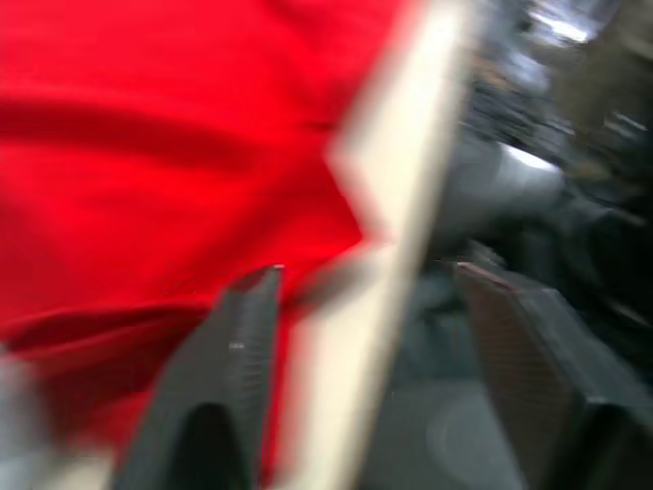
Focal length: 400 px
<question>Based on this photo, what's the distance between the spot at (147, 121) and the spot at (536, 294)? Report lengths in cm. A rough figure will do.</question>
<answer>18</answer>
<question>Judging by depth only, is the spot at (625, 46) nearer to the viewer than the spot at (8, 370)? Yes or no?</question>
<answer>no</answer>
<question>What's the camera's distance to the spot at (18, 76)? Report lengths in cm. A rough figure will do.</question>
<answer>19</answer>
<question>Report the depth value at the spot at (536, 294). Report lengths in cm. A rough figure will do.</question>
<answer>8</answer>
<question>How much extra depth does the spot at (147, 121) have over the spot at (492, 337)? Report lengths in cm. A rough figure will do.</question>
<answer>10</answer>
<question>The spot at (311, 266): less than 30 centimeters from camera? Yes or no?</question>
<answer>yes</answer>
